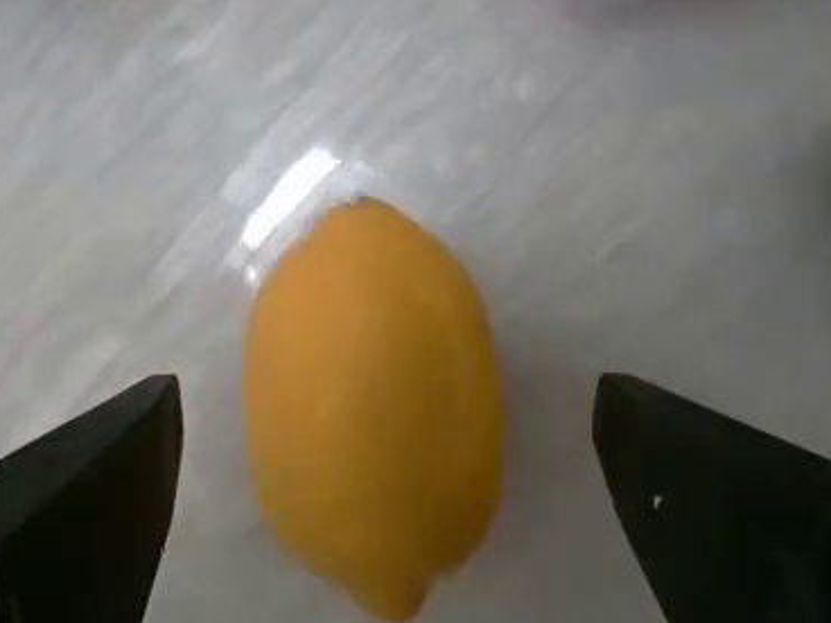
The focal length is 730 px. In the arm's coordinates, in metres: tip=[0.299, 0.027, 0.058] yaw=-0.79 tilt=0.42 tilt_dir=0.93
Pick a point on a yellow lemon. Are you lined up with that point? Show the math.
Yellow lemon: at (371, 369)
Spot straight below the gripper: (387, 403)
Gap right in the image ≈ -0.003 m
Gap up in the image ≈ 0.006 m
Image right, in the arm's axes = (cos(yaw), sin(yaw)) = (cos(-0.79), sin(-0.79)) = (0.704, -0.710)
Image up, in the arm's axes = (-sin(yaw), cos(yaw)) = (0.710, 0.704)
Move = gap right × image right + gap up × image up = -0.003 × (0.704, -0.710) + 0.006 × (0.710, 0.704) = (0.002, 0.006) m
Target = tip + move = (0.299, 0.027) + (0.002, 0.006) = (0.301, 0.033) m
Distance to move = √(0.002² + 0.006²) = 0.006 m
Lined up (within 0.02 m)? 0.006 < 0.02, so yes
